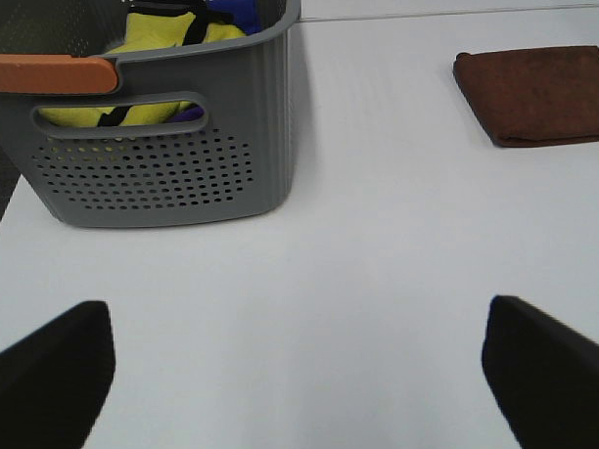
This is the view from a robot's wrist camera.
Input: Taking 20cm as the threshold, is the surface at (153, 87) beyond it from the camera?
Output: Yes.
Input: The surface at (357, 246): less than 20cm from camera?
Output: No.
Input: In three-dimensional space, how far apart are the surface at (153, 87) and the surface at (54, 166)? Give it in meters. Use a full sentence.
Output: The Euclidean distance from the surface at (153, 87) to the surface at (54, 166) measures 0.119m.
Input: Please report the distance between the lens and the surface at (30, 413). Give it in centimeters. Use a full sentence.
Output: From the viewpoint of this photo, the surface at (30, 413) is 8.8cm away.
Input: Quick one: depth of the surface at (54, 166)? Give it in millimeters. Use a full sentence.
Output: Relative to the camera, the surface at (54, 166) sits at a depth of 368mm.
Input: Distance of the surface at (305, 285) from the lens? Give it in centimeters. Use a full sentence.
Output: Measured from the camera, the surface at (305, 285) is 39.8cm away.
